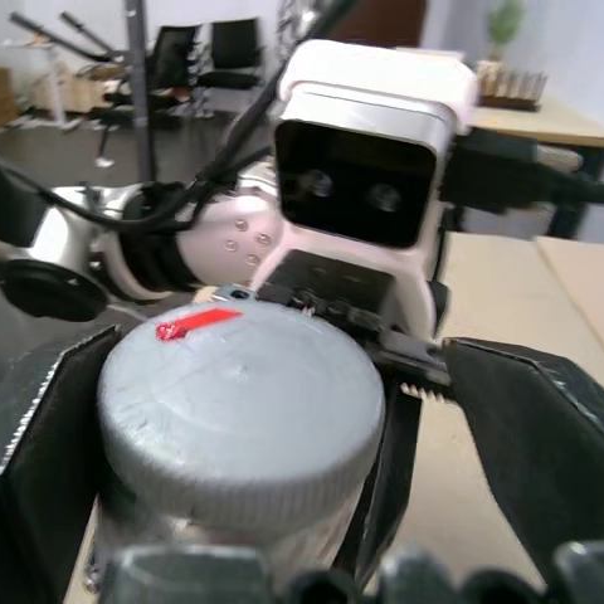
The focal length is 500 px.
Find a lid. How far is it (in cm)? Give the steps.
Position in the image: (243, 424)
Edge pixels: (100, 414), (383, 414)
Apparent size = 383 - 100 = 283 px
Real size ≈ 4.5 cm
Distance from the camera = focal length * real size / apparent size = 500 * 4.5 / 283 = 8.0 cm
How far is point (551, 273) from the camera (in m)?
0.585
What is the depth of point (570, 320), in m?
0.501
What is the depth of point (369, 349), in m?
0.128
